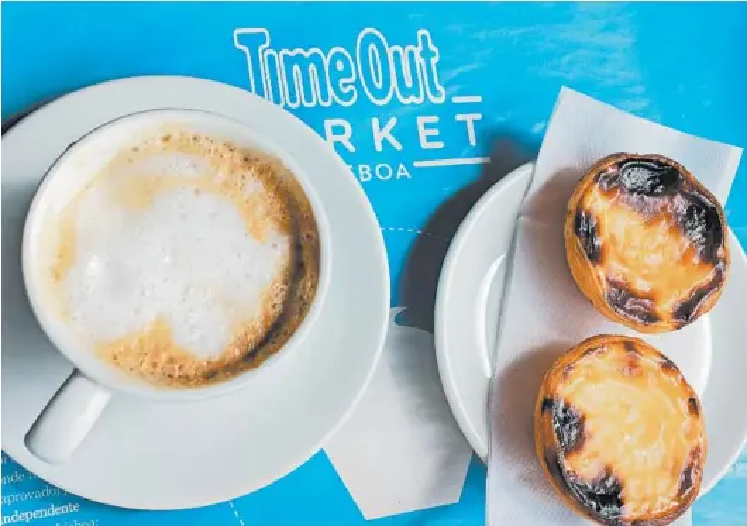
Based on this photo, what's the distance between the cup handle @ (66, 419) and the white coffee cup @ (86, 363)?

2.1 centimeters.

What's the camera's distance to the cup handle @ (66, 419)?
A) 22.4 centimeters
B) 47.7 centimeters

B

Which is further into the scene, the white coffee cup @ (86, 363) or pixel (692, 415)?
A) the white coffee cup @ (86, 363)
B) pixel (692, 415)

B

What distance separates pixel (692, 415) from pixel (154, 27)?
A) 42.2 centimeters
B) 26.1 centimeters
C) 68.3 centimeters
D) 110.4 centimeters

B

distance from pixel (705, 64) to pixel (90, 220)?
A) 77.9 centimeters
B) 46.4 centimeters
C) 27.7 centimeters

C

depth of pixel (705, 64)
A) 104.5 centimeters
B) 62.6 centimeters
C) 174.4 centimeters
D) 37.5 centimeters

B

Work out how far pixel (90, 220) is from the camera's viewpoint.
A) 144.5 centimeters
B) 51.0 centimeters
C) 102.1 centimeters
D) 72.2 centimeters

B

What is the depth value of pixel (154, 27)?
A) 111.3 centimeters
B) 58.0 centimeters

B

